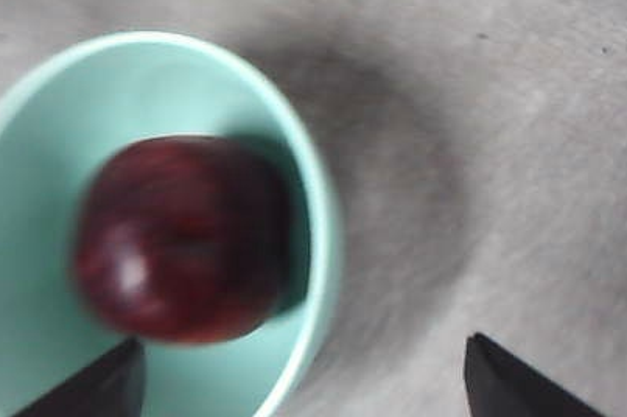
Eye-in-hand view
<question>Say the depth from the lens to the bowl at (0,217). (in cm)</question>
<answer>20.1 cm.</answer>
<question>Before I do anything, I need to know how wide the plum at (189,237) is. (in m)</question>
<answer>0.057 m.</answer>
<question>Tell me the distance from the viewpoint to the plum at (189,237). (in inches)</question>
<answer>6.8 in.</answer>
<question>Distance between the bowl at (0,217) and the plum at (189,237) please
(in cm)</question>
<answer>6.5 cm.</answer>
